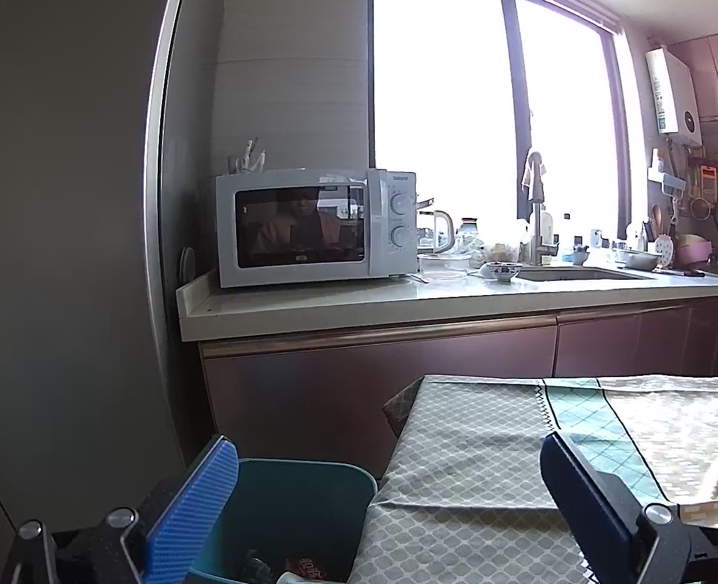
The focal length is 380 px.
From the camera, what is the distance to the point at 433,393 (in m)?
0.454

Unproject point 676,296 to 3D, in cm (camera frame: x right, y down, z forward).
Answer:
(96.2, -1.5, 85.2)

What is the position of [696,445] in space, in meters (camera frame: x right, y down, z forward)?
(0.362, 0.155, 0.257)

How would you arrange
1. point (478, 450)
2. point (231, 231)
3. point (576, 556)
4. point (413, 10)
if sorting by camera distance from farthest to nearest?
point (413, 10) → point (231, 231) → point (478, 450) → point (576, 556)

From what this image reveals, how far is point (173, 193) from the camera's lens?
61.2 cm

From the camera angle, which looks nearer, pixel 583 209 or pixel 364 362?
pixel 364 362

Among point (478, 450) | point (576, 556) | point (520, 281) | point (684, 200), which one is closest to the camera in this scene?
point (576, 556)

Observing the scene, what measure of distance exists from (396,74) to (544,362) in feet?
3.766

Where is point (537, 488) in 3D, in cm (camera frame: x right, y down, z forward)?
(14.7, 16.0, 25.7)

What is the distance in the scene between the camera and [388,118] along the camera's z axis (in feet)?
4.251

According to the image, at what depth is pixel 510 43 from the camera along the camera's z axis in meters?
1.328

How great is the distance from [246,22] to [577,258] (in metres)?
1.503

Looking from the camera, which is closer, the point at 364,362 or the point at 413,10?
the point at 364,362

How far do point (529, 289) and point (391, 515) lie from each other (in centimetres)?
63.0

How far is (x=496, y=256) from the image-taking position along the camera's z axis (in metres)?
1.219

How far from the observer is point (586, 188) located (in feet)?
5.064

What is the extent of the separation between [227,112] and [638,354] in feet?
4.605

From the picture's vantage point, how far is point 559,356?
0.753 m

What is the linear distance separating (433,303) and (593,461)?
41.8 cm

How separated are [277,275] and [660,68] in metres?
2.215

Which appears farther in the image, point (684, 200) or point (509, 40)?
point (684, 200)

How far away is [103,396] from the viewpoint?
1.536ft

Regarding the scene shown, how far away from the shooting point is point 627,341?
0.809 m
